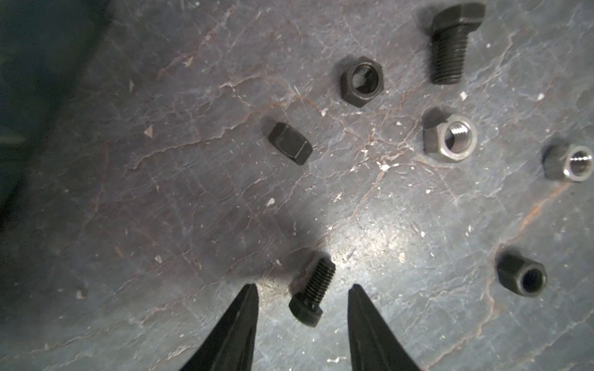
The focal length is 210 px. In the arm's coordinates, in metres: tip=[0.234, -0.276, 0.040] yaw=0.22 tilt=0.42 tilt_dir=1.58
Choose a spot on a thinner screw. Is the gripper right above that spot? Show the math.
Thinner screw: at (304, 305)
Spot straight below the gripper: (293, 265)
Gap right in the picture ≈ 0.005 m
Gap up in the picture ≈ -0.014 m
Picture right, in the arm's axes = (cos(yaw), sin(yaw)) = (cos(0.22), sin(0.22)) = (0.976, 0.218)
Picture up, in the arm's axes = (-sin(yaw), cos(yaw)) = (-0.218, 0.976)
Move = gap right × picture right + gap up × picture up = 0.005 × (0.976, 0.218) + (-0.014) × (-0.218, 0.976) = (0.008, -0.013) m
Goal = tip + move = (0.234, -0.276) + (0.008, -0.013) = (0.242, -0.289) m
Length of the move = √(0.008² + (-0.013)²) = 0.015 m
Lined up (within 0.02 m)? 0.015 < 0.02, so yes
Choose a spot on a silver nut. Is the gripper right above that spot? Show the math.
Silver nut: at (450, 139)
Spot straight below the gripper: (293, 265)
Gap right in the picture ≈ 0.097 m
Gap up in the picture ≈ 0.072 m
Picture right, in the arm's axes = (cos(yaw), sin(yaw)) = (cos(0.22), sin(0.22)) = (0.976, 0.218)
Picture up, in the arm's axes = (-sin(yaw), cos(yaw)) = (-0.218, 0.976)
Move = gap right × picture right + gap up × picture up = 0.097 × (0.976, 0.218) + 0.072 × (-0.218, 0.976) = (0.079, 0.091) m
Goal = tip + move = (0.234, -0.276) + (0.079, 0.091) = (0.313, -0.185) m
Length of the move = √(0.079² + 0.091²) = 0.121 m
Lined up (within 0.02 m)? 0.121 ≥ 0.02, so no
